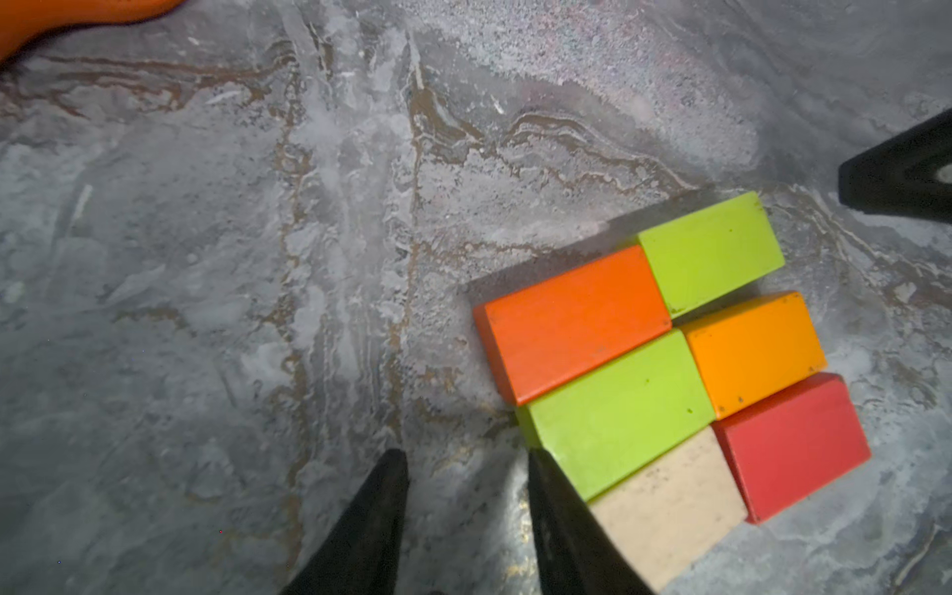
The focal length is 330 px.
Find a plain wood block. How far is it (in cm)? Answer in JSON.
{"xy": [676, 506], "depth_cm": 9.6}
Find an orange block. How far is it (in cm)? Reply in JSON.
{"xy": [573, 321], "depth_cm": 9.8}
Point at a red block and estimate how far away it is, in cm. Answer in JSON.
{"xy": [795, 441], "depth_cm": 10.7}
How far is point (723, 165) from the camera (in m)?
0.139
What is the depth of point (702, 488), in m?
0.099
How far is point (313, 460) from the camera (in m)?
0.090
